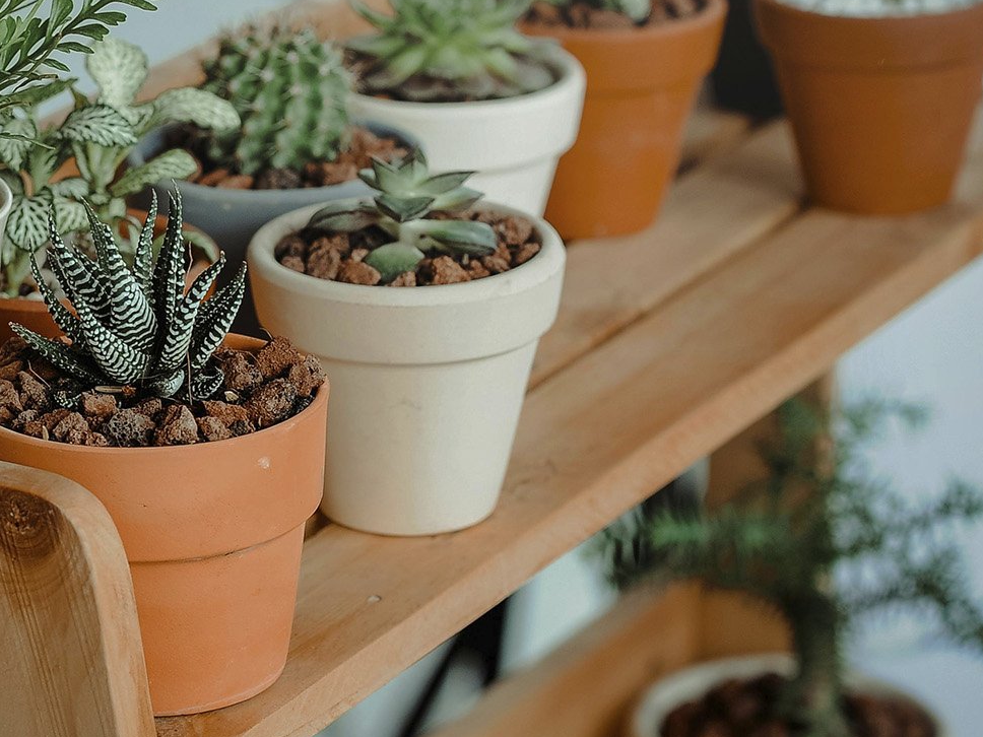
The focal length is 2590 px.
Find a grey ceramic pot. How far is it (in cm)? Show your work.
Location: (248, 205)
Edges: (138, 205), (419, 146)
Apparent span = sqrt((419 - 138)^2 + (205 - 146)^2) = 287 px
Real span ≈ 9.7 cm
Distance = focal length * real span / apparent span = 2590 * 9.7 / 287 = 87.5 cm
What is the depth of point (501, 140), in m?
0.934
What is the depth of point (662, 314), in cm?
100.1
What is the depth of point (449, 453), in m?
0.814
